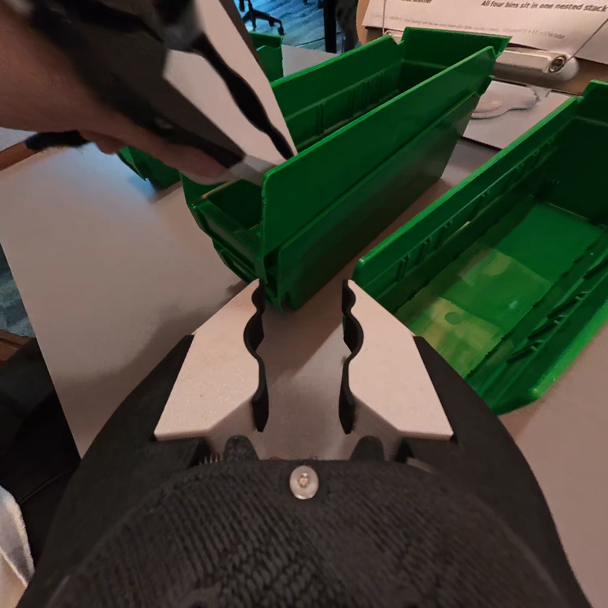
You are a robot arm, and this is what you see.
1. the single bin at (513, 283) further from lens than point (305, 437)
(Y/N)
Y
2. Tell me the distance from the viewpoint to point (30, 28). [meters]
The camera is 0.087 m from point (30, 28).
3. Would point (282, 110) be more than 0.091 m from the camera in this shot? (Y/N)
Y
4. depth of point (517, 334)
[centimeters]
The depth is 20.0 cm.
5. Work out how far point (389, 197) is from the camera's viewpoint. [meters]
0.245 m or so.
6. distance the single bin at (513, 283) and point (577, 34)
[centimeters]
Close to 22.3 cm.
